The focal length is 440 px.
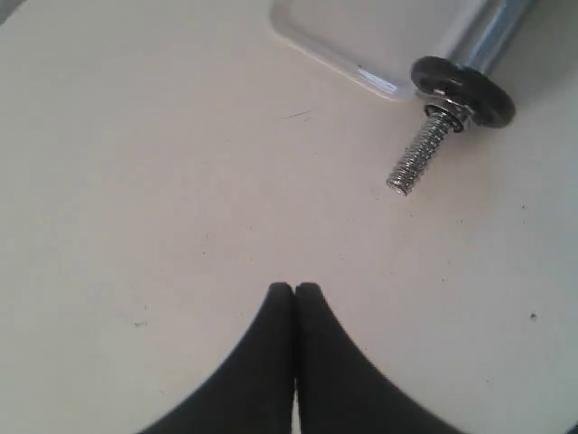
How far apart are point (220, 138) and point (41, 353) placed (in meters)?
0.283

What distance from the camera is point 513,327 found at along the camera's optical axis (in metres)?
0.360

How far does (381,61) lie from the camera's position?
444 millimetres

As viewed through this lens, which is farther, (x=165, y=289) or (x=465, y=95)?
(x=165, y=289)

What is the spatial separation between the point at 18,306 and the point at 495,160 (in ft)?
1.639

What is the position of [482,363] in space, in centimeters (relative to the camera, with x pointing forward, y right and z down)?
(35.9, 15.6, 13.3)

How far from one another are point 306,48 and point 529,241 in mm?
281

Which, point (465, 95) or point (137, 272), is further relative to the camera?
point (137, 272)

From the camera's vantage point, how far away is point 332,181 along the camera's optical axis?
42.7 centimetres

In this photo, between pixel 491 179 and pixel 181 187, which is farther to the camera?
pixel 181 187

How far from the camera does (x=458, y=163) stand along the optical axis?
0.407 meters

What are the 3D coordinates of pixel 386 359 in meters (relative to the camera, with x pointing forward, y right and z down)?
(0.376, 0.084, 0.136)

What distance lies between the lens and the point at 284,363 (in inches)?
3.23

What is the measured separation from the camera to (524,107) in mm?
405

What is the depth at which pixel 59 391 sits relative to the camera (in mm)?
438

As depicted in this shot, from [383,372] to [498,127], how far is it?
0.743 ft

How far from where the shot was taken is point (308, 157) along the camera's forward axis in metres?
0.441
